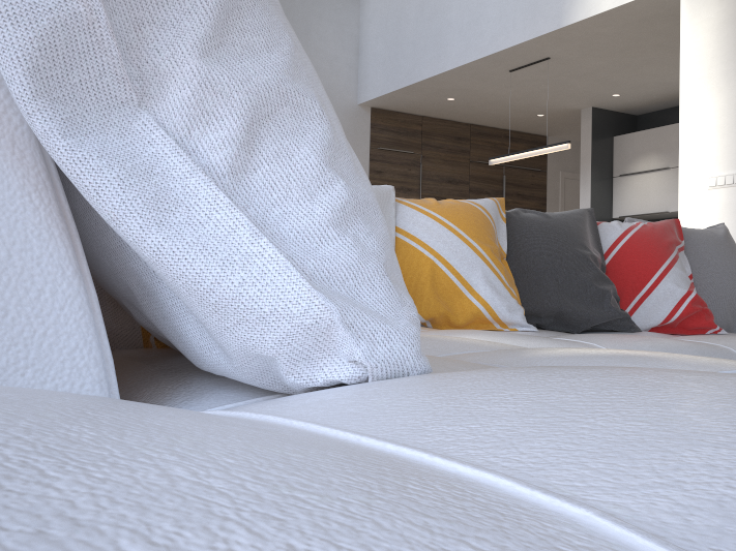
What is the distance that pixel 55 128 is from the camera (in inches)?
21.0

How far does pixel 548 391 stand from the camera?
1.33 ft

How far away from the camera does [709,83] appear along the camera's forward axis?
514 centimetres

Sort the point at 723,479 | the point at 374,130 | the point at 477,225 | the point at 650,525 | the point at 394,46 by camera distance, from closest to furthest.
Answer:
1. the point at 650,525
2. the point at 723,479
3. the point at 477,225
4. the point at 394,46
5. the point at 374,130

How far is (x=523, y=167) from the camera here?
987 cm

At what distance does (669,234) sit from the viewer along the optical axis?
118 inches

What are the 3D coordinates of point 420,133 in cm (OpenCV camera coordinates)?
(53, -143, 925)

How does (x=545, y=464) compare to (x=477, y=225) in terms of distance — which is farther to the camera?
(x=477, y=225)

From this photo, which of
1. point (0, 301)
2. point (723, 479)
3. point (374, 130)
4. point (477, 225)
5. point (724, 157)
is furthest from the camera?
point (374, 130)

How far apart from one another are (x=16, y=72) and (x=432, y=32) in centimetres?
754

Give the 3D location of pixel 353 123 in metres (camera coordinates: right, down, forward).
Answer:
(-0.14, -1.47, 8.88)

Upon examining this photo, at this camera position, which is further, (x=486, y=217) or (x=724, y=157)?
(x=724, y=157)

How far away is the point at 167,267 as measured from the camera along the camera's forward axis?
54cm

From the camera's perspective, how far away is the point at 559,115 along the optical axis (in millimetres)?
9016

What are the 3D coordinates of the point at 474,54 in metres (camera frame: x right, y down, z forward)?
(0.84, -1.75, 7.21)

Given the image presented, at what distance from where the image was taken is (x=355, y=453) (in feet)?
0.95

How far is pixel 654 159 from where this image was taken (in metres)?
8.24

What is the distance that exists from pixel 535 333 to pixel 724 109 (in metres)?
3.24

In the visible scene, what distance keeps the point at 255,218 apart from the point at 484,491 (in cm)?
36

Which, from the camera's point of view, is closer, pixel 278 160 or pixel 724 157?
pixel 278 160

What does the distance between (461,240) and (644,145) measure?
21.0ft

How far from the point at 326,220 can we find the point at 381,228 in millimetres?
59

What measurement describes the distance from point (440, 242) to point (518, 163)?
7590 mm
